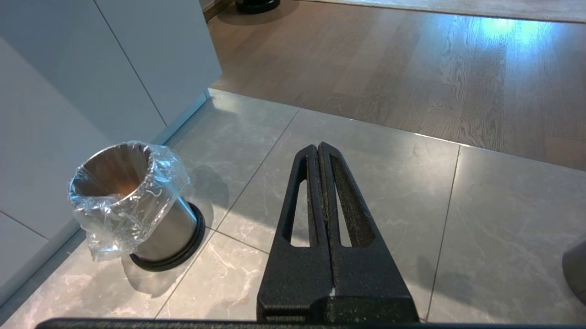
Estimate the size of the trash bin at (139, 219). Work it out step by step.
Real size: about 33.8 cm
Opposite edges: (114, 145), (157, 270)
Size in the image = sqrt((157 - 114)^2 + (270 - 145)^2) = 132 px
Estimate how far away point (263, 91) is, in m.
1.224
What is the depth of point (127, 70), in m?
0.816
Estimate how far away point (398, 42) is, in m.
1.364
